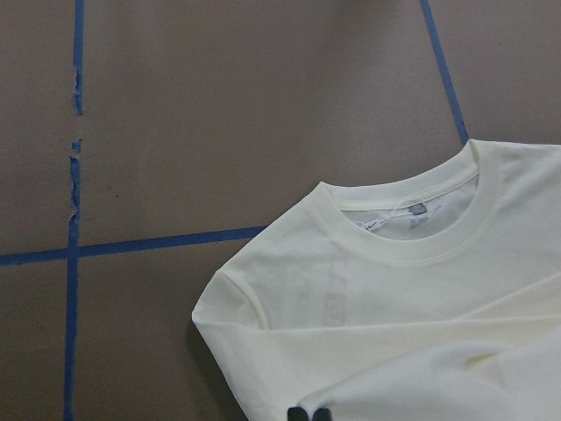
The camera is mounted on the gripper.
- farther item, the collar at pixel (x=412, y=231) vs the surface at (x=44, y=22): the surface at (x=44, y=22)
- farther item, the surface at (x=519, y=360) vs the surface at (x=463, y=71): the surface at (x=463, y=71)
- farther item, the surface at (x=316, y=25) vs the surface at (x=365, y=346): the surface at (x=316, y=25)
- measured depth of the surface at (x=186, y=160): 16.2 in
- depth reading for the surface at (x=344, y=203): 15.8 in
